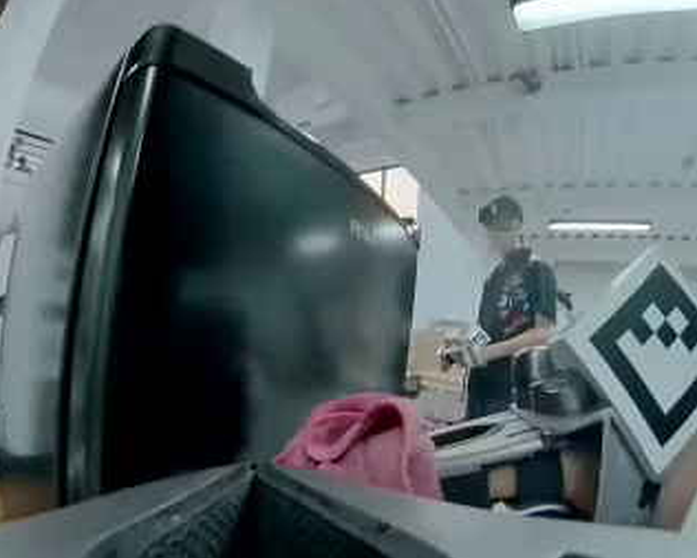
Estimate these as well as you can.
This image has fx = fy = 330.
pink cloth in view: yes
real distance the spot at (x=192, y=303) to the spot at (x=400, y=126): 2.878 meters
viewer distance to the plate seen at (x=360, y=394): no plate in view
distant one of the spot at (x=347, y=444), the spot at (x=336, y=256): the spot at (x=336, y=256)
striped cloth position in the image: can't see any striped cloth
